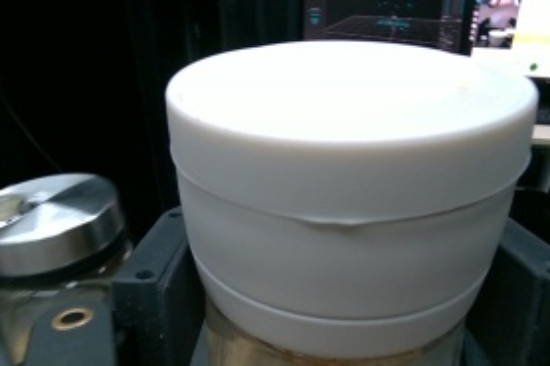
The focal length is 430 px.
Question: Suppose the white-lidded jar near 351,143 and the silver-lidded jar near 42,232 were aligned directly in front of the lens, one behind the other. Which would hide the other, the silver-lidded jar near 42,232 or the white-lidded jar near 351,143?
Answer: the white-lidded jar

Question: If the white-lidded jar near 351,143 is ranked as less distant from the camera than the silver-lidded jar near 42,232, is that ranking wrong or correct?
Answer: correct

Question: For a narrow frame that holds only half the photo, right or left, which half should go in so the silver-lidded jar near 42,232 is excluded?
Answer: right

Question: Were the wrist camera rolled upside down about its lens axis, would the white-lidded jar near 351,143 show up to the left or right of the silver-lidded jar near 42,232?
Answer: left

